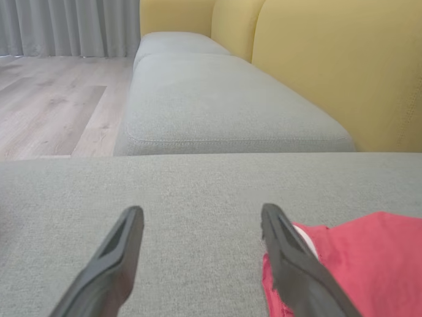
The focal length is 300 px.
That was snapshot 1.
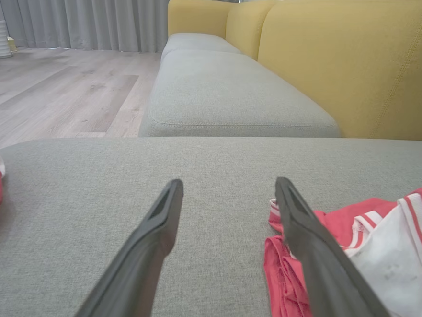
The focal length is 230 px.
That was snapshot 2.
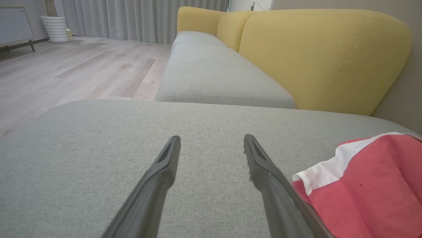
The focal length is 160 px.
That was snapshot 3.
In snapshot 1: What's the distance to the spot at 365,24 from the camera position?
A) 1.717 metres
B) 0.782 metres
B
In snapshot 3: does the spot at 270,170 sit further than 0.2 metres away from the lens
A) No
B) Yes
A
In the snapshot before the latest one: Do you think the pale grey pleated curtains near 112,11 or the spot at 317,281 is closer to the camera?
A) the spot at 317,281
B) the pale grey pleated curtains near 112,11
A
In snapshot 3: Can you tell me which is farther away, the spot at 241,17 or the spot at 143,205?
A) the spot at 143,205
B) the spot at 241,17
B
